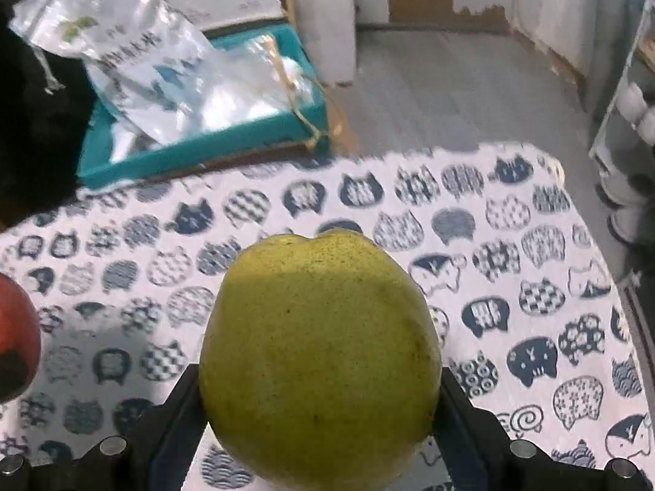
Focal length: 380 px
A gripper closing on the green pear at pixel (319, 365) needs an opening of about 6.1 cm.
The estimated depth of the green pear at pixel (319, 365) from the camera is 7.8 cm.
